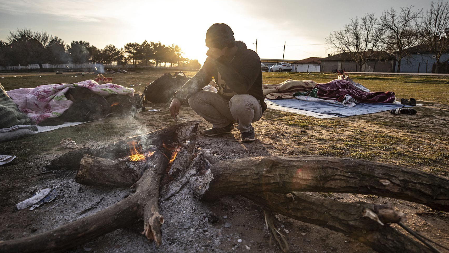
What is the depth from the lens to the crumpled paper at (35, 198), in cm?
170.9
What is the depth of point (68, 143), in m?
2.844
